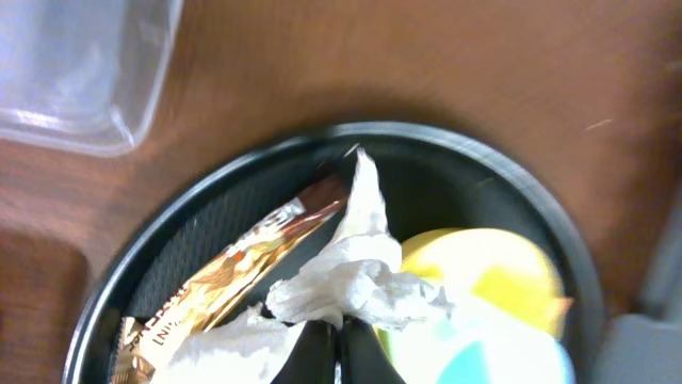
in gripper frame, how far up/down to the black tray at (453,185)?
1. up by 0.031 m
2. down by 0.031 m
2
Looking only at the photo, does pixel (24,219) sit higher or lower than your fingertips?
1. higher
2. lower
1
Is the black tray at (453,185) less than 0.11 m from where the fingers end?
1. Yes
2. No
2
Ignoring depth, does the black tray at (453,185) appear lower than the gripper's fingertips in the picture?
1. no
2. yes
1
